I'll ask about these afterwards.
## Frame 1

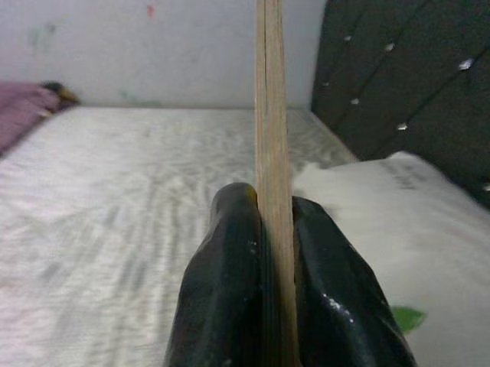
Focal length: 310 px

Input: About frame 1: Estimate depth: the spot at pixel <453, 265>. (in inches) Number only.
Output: 15.6
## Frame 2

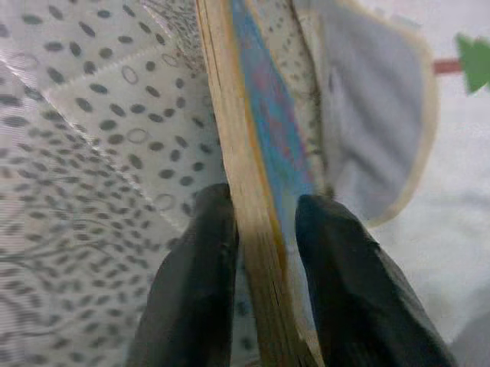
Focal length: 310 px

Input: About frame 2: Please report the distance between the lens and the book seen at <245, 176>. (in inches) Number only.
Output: 3.5
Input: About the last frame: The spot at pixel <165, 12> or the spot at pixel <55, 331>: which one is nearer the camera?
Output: spot at pixel <55, 331>
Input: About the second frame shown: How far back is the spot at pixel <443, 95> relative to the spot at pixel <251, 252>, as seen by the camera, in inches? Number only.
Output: 4.8
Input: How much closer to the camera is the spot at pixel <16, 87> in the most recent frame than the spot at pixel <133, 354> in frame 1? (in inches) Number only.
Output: 12.0
